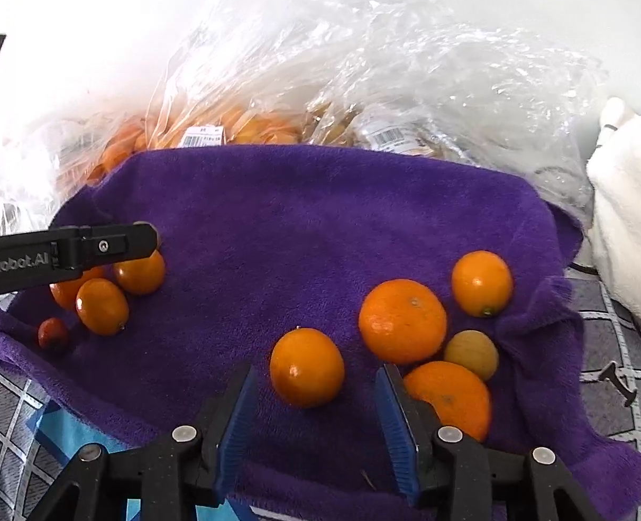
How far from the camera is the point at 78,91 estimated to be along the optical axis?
339 millimetres

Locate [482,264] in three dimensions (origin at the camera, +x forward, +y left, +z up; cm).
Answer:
(14.8, -8.0, -0.1)

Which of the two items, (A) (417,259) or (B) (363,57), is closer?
(A) (417,259)

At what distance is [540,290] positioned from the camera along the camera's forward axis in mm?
122

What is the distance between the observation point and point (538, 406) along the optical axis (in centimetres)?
10.7

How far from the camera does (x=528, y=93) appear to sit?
0.22 m

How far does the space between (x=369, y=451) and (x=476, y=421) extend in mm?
47

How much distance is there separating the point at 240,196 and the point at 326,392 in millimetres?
169

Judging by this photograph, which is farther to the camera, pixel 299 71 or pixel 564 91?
pixel 299 71

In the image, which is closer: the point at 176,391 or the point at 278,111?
the point at 176,391

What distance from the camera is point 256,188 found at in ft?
0.79

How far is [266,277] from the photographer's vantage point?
18.7 centimetres

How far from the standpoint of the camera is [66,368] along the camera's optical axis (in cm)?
15.0

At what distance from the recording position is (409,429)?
2.95 inches

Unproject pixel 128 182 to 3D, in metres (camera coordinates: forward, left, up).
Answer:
(0.248, 0.169, 0.073)

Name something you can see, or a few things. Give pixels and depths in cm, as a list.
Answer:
- round orange [307,367]: 11.9 cm
- yellowish fruit [470,354]: 12.5 cm

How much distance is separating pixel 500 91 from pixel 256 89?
0.749 ft

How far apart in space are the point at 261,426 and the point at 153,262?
115mm
